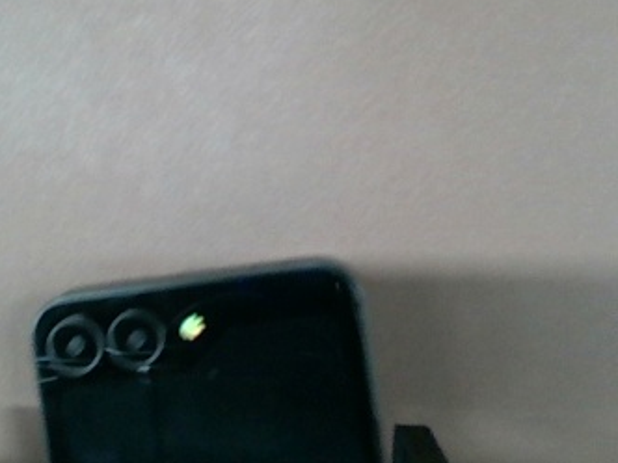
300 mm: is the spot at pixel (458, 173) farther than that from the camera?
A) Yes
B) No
B) No
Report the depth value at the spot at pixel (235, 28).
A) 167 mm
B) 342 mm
A) 167 mm
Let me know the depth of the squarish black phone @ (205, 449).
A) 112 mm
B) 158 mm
B) 158 mm
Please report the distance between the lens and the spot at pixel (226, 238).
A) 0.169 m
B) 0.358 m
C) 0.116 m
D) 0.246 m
A) 0.169 m
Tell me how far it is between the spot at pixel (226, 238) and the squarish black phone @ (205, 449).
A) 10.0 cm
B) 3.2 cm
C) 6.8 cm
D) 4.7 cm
D) 4.7 cm
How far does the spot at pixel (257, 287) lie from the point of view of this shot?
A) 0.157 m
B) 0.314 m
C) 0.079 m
A) 0.157 m
